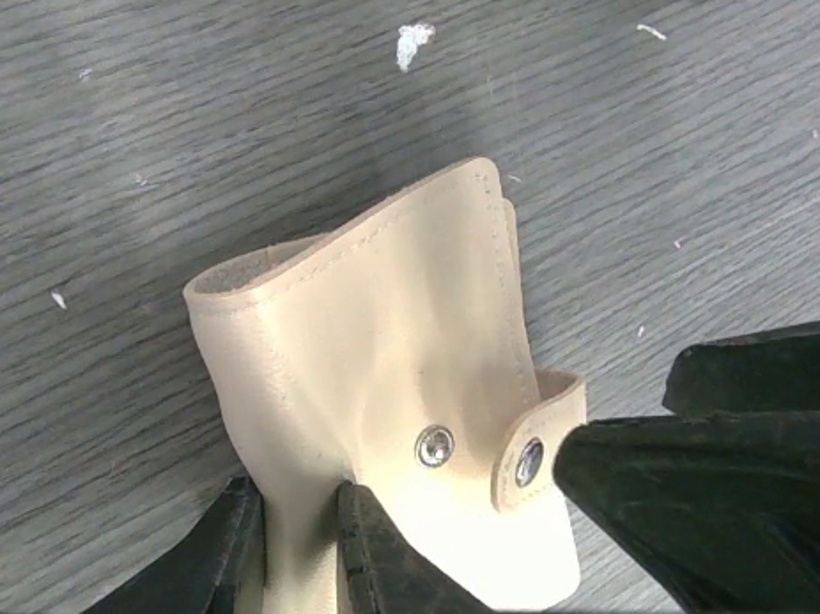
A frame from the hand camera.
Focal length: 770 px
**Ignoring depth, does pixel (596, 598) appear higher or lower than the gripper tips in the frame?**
lower

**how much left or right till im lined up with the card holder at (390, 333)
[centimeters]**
right by 1.8

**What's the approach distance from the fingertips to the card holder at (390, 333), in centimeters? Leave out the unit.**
1.7

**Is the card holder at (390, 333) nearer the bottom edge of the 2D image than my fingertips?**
no

